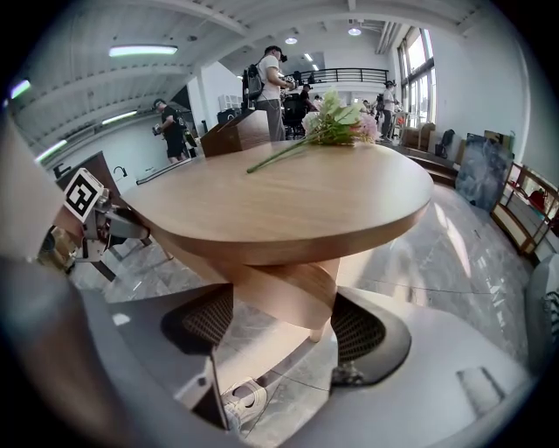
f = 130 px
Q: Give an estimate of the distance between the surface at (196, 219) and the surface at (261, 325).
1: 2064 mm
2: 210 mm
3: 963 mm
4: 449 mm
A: 4: 449 mm
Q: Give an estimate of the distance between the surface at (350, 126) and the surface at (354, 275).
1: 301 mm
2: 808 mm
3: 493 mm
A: 3: 493 mm
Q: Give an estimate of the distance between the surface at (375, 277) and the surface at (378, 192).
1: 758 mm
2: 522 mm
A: 2: 522 mm
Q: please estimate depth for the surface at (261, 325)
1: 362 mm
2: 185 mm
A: 1: 362 mm
